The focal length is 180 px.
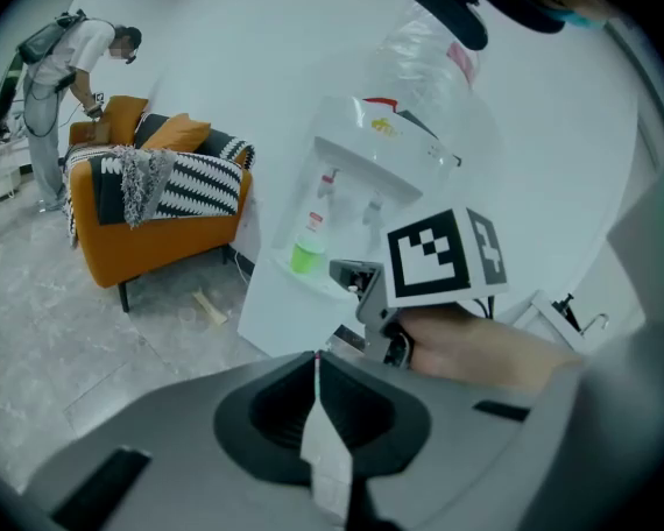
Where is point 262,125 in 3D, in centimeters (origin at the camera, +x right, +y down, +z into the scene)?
(-29.2, -61.4, 61.2)

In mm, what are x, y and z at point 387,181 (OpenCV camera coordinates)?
(112, -169, 327)

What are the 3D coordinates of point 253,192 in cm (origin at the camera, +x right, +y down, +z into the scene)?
(-36.4, -34.3, 74.1)

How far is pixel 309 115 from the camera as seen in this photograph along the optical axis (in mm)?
557

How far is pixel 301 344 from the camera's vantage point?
54.6 centimetres

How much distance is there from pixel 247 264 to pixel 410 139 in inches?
35.84

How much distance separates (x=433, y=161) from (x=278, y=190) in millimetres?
612

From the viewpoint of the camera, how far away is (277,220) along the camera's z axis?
412 millimetres

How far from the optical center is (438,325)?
12.4 centimetres

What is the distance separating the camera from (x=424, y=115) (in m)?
0.291

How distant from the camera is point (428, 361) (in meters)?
0.135

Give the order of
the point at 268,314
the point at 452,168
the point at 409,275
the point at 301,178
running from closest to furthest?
the point at 409,275 < the point at 452,168 < the point at 301,178 < the point at 268,314

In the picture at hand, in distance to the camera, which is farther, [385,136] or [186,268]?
[186,268]

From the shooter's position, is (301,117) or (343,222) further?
(301,117)

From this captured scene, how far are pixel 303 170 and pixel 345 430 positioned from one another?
0.419m

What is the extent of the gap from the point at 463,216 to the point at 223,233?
89.7 centimetres

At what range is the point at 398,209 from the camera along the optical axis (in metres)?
0.352

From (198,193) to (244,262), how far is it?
491 millimetres

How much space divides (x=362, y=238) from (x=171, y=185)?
56.5cm

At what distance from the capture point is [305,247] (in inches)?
16.33

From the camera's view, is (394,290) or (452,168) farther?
(452,168)

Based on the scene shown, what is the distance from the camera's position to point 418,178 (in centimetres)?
29.9

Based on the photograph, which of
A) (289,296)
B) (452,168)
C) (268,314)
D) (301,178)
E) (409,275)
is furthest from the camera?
(268,314)
